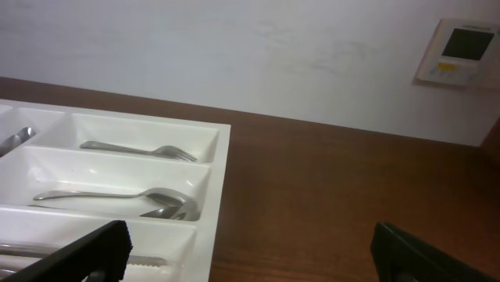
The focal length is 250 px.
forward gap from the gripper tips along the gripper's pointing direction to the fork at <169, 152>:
30.1 cm
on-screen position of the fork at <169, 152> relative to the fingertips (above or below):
above
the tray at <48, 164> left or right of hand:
left
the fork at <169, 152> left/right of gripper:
left
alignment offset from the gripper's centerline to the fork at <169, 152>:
left: 13.2 cm, then down: 12.2 cm
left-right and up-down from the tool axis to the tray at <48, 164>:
left: 26.3 cm, then down: 9.5 cm
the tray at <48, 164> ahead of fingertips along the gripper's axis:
21.2 cm
